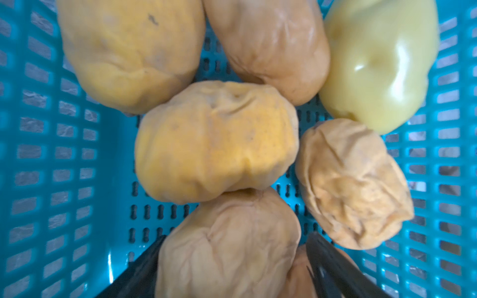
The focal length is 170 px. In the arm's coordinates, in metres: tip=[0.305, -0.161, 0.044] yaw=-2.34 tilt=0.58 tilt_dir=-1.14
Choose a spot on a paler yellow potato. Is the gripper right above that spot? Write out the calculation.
Paler yellow potato: at (217, 140)
Where the gripper would land: (237, 244)
Gap right in the image ≈ -0.015 m
Gap up in the image ≈ 0.052 m
Image right, in the arm's axes = (cos(yaw), sin(yaw)) = (cos(-2.34), sin(-2.34)) = (-0.696, -0.718)
Image up, in the arm's axes = (-sin(yaw), cos(yaw)) = (0.718, -0.696)
Move = gap right * image right + gap up * image up = -0.015 * (-0.696, -0.718) + 0.052 * (0.718, -0.696) = (0.048, -0.025) m
Goal = tip + move = (0.305, -0.161) + (0.048, -0.025) = (0.353, -0.186) m
Distance to move = sqrt(0.048^2 + (-0.025)^2) = 0.054 m
Lined up (within 0.02 m)? 0.054 >= 0.02, so no
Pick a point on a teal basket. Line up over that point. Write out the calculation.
Teal basket: at (82, 219)
Where the gripper would land: (237, 244)
Gap right in the image ≈ -0.088 m
Gap up in the image ≈ 0.013 m
Image right, in the arm's axes = (cos(yaw), sin(yaw)) = (cos(-2.34), sin(-2.34)) = (-0.696, -0.718)
Image up, in the arm's axes = (-sin(yaw), cos(yaw)) = (0.718, -0.696)
Move = gap right * image right + gap up * image up = -0.088 * (-0.696, -0.718) + 0.013 * (0.718, -0.696) = (0.071, 0.054) m
Goal = tip + move = (0.305, -0.161) + (0.071, 0.054) = (0.376, -0.107) m
Distance to move = sqrt(0.071^2 + 0.054^2) = 0.089 m
Lined up already (within 0.02 m)? 0.089 >= 0.02, so no
